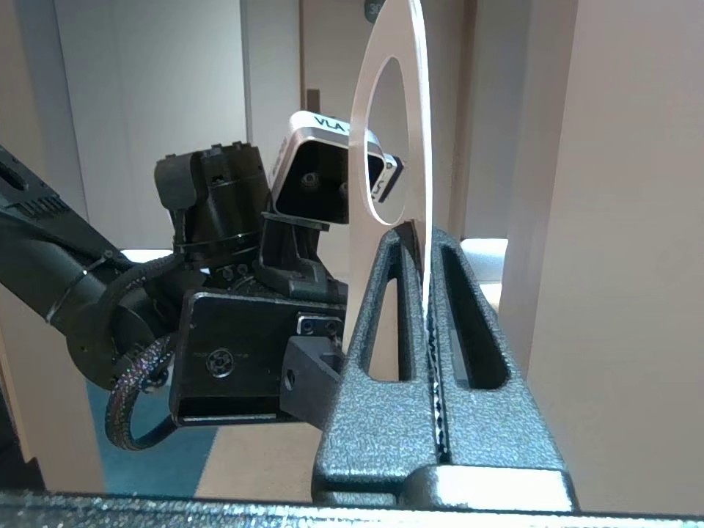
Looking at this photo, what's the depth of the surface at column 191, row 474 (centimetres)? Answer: 119.6
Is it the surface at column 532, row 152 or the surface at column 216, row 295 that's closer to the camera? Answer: surface at column 216, row 295
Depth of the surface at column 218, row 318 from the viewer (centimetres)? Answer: 18.8
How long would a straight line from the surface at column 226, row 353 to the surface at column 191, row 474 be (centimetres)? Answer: 117.5
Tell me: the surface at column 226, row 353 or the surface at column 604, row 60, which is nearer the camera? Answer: surface at column 226, row 353
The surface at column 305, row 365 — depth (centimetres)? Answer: 17.4
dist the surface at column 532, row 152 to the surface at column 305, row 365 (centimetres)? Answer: 74.5
